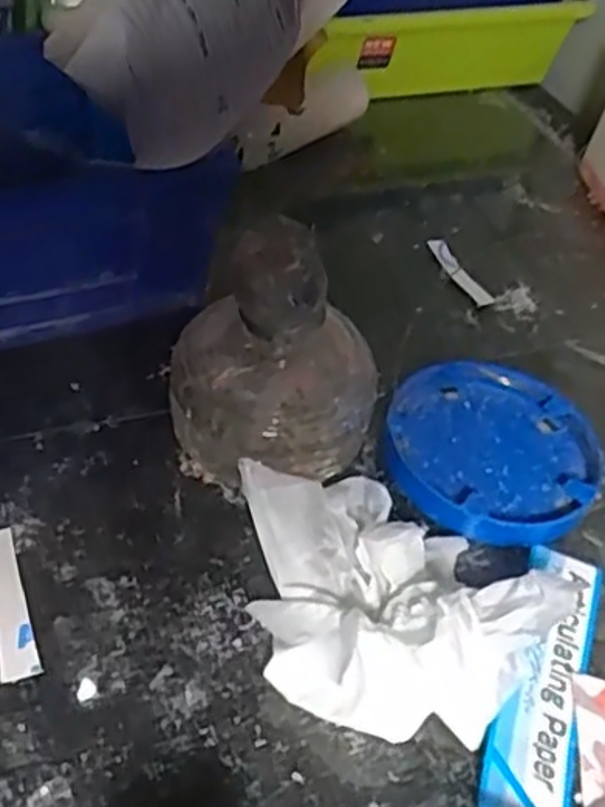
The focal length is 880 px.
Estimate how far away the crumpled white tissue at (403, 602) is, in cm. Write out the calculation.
Edges: (239, 464), (553, 626)
True span ≈ 11.3 cm
Span in the image = √((553 − 239)² + (626 − 464)²) = 353 px
Depth = focal length × true span / span in the image = 880 × 11.3 / 353 = 28.2 cm
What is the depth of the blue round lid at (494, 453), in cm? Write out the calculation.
Edges: (383, 453), (602, 453)
True span ≈ 8.6 cm
Span in the image = 602 − 383 = 219 px
Depth = focal length × true span / span in the image = 880 × 8.6 / 219 = 34.6 cm
